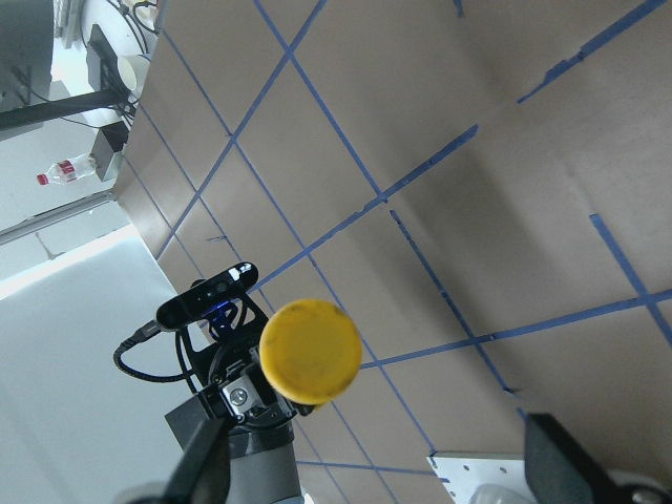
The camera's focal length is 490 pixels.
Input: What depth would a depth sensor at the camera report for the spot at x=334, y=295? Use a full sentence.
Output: The spot at x=334, y=295 appears at a camera distance of 0.878 meters.
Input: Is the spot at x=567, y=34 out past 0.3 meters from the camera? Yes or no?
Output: yes
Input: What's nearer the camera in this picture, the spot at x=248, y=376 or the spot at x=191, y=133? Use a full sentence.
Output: Between the spot at x=248, y=376 and the spot at x=191, y=133, the one more in the foreground is the spot at x=248, y=376.
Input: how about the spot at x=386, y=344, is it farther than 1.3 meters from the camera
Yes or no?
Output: no
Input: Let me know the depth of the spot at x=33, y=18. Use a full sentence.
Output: Seen from the camera, the spot at x=33, y=18 lies at a depth of 1.034 meters.
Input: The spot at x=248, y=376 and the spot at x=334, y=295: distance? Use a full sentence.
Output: Measured in 3D, the distance from the spot at x=248, y=376 to the spot at x=334, y=295 is 0.578 meters.
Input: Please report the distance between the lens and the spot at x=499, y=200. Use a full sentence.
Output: The distance from the camera to the spot at x=499, y=200 is 0.555 meters.
